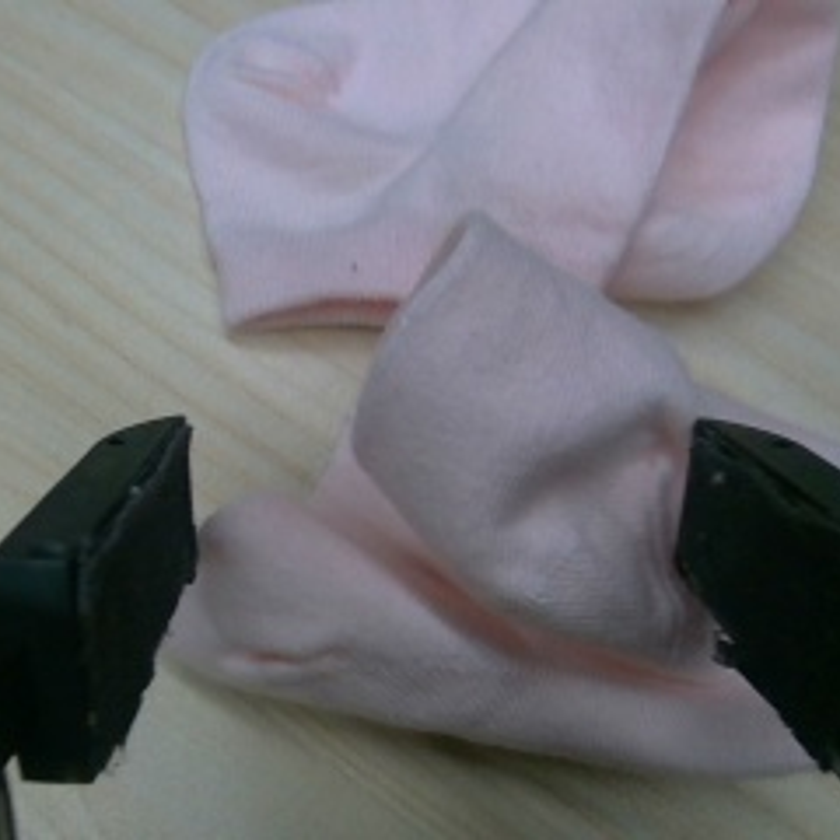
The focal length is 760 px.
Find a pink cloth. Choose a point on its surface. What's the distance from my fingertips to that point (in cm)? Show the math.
Where the fingertips would meet: at (429, 463), depth ~ 11.2 cm
Pink cloth: at (610, 120), depth ~ 14.1 cm
Ahead = object depth - fingertip depth = 14.1 - 11.2 = 2.9 cm
Right of the fingertips ~ 3.6 cm
Down from the fingertips ~ -6.2 cm
Distance = sqrt(ahead**2 + right**2 + down**2) = sqrt(2.9**2 + 3.6**2 + (-6.2)**2) = 7.7 cm
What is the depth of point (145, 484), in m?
0.080
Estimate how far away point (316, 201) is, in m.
0.158
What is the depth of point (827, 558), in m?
0.069
